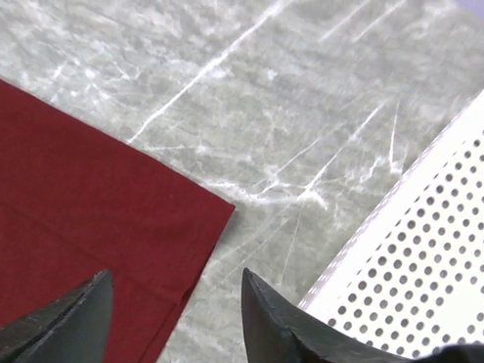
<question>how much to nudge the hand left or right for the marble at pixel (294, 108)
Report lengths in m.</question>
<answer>right by 0.085 m</answer>
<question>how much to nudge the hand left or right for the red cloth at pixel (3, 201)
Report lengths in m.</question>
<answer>left by 0.127 m</answer>
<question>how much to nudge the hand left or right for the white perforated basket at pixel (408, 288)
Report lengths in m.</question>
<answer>right by 0.169 m</answer>
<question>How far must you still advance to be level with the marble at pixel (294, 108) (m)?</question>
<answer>0.178 m</answer>
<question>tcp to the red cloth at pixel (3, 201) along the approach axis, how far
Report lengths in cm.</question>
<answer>10.9 cm</answer>
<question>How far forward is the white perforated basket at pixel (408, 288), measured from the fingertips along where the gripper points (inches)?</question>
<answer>2.8 in</answer>
